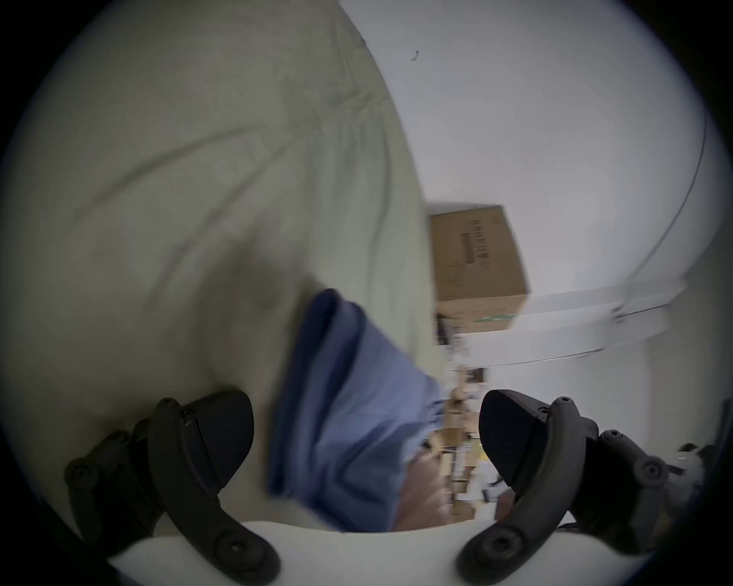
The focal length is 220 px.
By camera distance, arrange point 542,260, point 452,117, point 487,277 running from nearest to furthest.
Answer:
point 452,117 → point 487,277 → point 542,260

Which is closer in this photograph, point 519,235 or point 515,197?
point 515,197

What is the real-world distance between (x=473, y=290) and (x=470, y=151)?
70.4 centimetres

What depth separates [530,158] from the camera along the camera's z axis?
772 millimetres

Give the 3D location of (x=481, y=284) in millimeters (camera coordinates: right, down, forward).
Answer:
(555, -46, 961)

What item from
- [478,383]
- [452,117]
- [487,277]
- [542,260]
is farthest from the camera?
[478,383]

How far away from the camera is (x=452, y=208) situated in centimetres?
121.3

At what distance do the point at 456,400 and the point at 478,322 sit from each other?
102.3 centimetres

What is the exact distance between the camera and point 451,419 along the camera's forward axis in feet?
5.356

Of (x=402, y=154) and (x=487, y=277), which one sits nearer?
(x=402, y=154)

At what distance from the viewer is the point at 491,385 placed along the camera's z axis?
2779 millimetres

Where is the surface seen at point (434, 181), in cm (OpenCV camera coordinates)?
(37.1, -61.9, 105.8)

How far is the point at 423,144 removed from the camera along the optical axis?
86.1 cm

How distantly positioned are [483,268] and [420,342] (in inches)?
26.20

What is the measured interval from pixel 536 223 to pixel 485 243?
0.580 m

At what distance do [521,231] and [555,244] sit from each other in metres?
0.409

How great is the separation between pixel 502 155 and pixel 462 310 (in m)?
0.850

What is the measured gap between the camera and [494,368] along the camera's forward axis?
285.7 cm

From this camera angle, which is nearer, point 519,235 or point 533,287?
point 519,235

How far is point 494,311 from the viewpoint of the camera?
103.2 centimetres

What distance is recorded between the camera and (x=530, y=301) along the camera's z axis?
214.0 centimetres

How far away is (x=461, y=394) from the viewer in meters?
1.792

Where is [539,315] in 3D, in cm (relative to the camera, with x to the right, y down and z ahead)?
(209.3, 26.5, 209.1)
